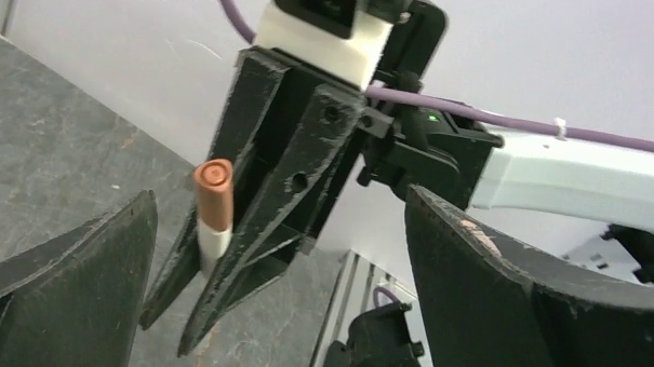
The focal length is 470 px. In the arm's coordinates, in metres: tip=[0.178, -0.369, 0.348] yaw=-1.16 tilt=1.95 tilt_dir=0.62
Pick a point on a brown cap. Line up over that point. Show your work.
Brown cap: at (213, 174)
Spot straight below the gripper: (194, 341)
Offset right in the picture ≈ -0.022 m, ignoring height (the point only appears right of the landing spot because of the viewpoint)
Offset up in the picture ≈ 0.010 m
Picture right, in the arm's axes = (cos(yaw), sin(yaw)) = (cos(-1.16), sin(-1.16)) = (0.399, -0.917)
Picture up, in the arm's axes = (-sin(yaw), cos(yaw)) = (0.917, 0.399)
Move = offset right · picture right + offset up · picture up = -0.022 · (0.399, -0.917) + 0.010 · (0.917, 0.399) = (0.000, 0.024) m
Target = tip + move = (0.178, -0.369) + (0.000, 0.024) = (0.178, -0.345) m
Length of the move = √(0.000² + 0.024²) = 0.024 m
Lined up before the move (within 0.02 m)? 0.024 ≥ 0.02, so no
